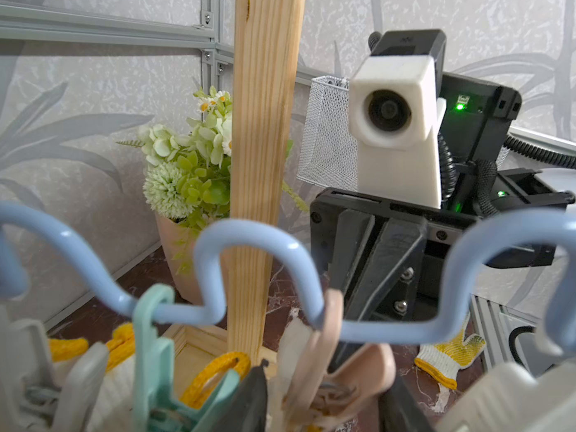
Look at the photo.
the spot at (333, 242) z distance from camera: 18 cm.
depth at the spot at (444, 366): 47 cm.
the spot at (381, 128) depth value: 12 cm.
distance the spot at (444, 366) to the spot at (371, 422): 18 cm.
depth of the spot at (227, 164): 34 cm.
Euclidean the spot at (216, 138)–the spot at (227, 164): 3 cm.
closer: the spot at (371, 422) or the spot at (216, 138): The spot at (216, 138).
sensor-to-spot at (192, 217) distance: 38 cm.
